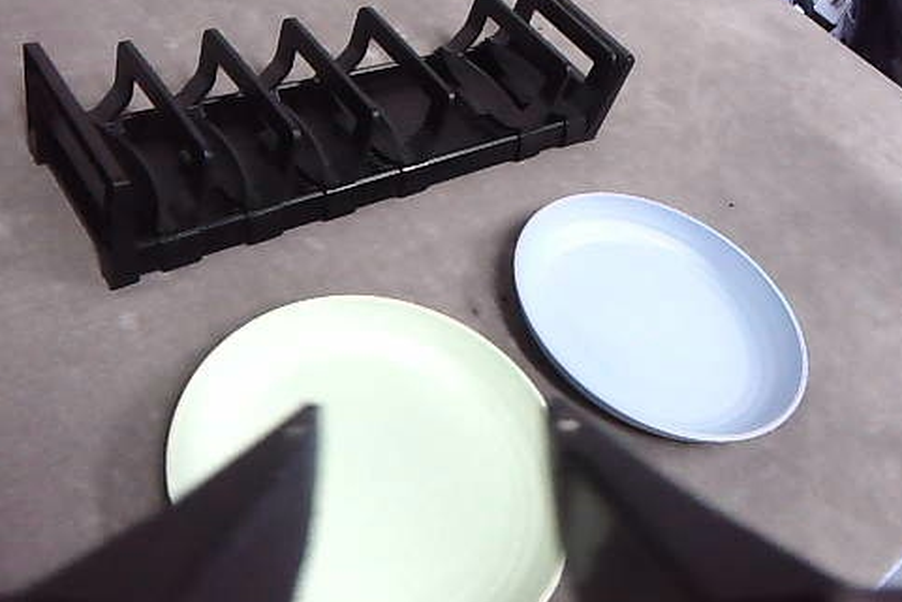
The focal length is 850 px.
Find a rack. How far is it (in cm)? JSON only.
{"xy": [183, 179], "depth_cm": 49.5}
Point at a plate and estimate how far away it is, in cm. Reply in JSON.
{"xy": [433, 548], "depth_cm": 41.1}
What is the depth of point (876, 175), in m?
0.774
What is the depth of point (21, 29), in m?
0.586
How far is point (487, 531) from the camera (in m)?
0.422
